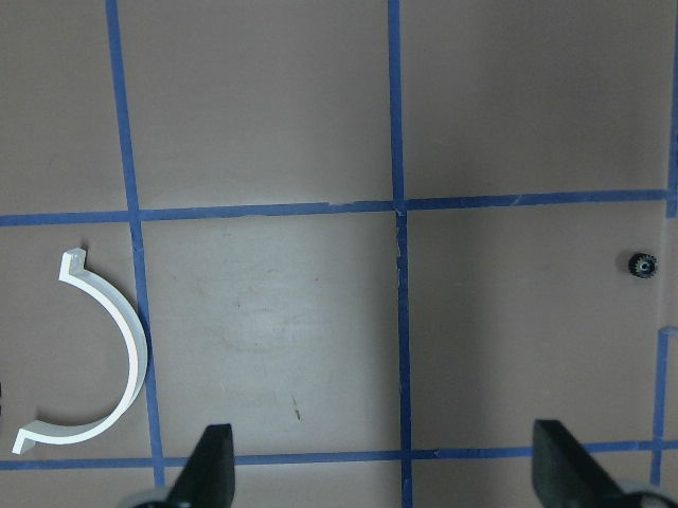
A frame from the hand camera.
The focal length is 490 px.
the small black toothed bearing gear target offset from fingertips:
right 26 cm, then up 2 cm, then forward 29 cm
